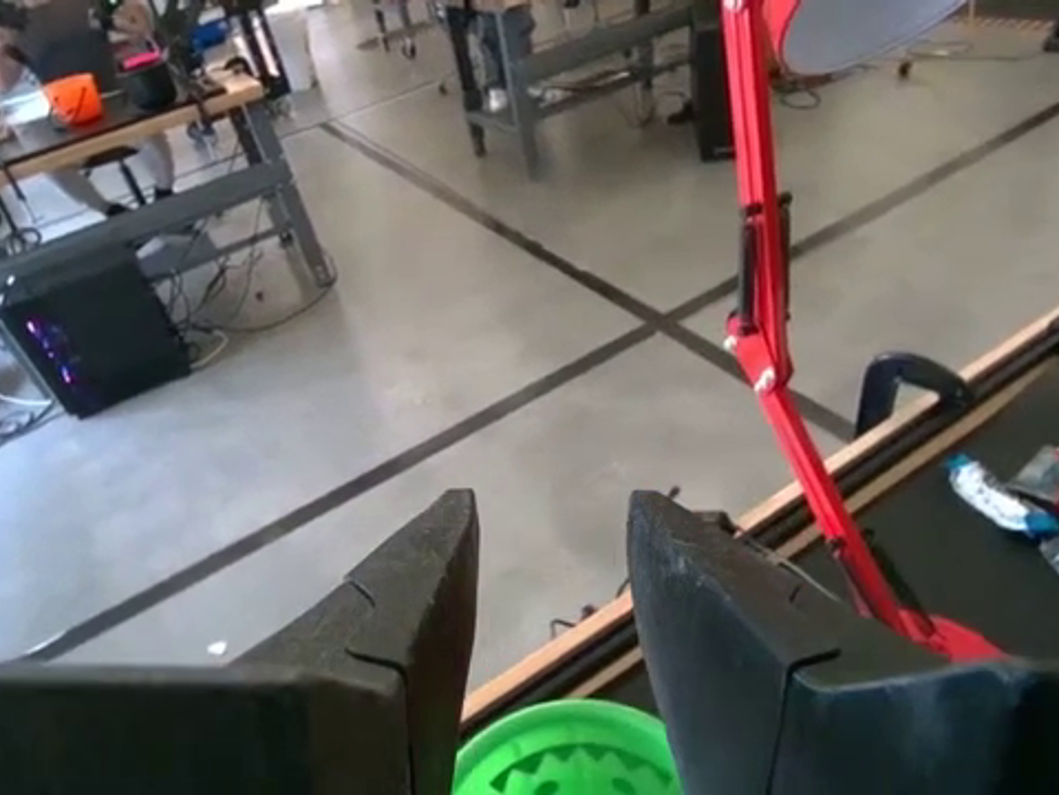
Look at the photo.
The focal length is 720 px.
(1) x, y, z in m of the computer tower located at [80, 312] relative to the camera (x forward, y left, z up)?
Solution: 2.561, 1.494, 0.327
